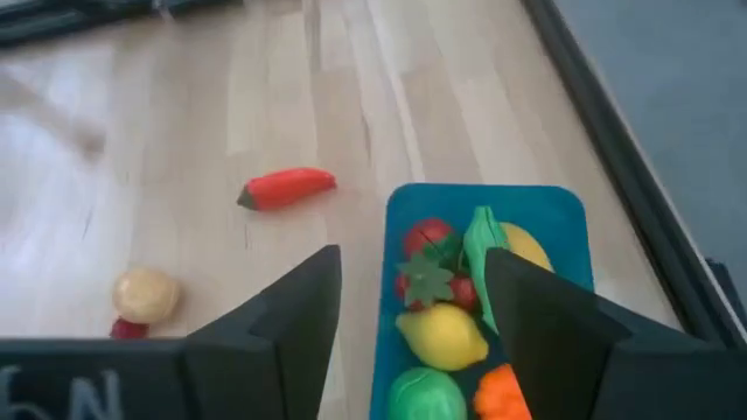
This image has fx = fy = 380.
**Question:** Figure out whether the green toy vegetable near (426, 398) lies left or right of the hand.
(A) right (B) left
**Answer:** (A)

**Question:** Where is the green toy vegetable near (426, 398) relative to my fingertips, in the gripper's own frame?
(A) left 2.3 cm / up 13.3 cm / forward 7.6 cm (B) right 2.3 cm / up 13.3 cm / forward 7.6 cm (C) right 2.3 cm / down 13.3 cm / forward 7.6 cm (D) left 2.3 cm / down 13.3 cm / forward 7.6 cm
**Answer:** (C)

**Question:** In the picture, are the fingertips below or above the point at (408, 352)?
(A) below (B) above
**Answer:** (B)

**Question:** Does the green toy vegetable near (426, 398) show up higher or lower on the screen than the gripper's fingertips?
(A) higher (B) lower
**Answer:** (B)

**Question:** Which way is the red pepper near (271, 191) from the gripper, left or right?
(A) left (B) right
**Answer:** (A)

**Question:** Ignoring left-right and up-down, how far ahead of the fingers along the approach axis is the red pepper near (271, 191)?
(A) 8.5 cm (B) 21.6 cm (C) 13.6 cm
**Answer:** (B)

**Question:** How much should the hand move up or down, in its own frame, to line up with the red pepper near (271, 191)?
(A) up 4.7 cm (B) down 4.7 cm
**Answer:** (B)

